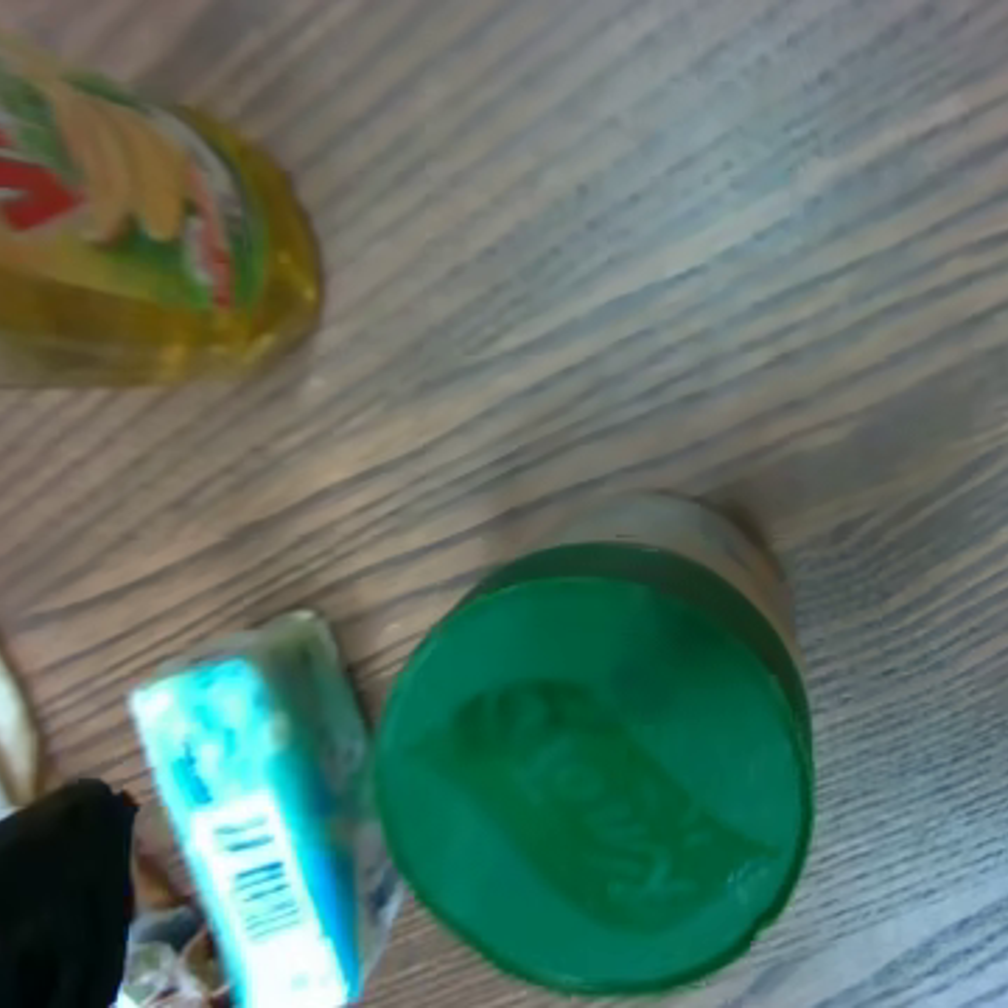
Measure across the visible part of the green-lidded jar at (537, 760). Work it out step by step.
Physical span ≈ 6.5 cm
Endpoints: (376, 788), (806, 716)
Span in the image = √((806 − 376)² + (788 − 716)²) = 436 px
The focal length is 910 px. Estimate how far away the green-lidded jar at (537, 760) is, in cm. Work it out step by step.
Distance from the camera = focal length × physical span ÷ span in the image = 910 × 6.5 ÷ 436 = 13.6 cm
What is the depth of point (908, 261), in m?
0.194
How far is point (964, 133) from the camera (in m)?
0.189
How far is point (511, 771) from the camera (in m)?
0.134
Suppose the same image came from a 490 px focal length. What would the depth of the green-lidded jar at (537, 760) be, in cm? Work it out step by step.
Distance from the camera = focal length × physical span ÷ span in the image = 490 × 6.5 ÷ 436 = 7.3 cm
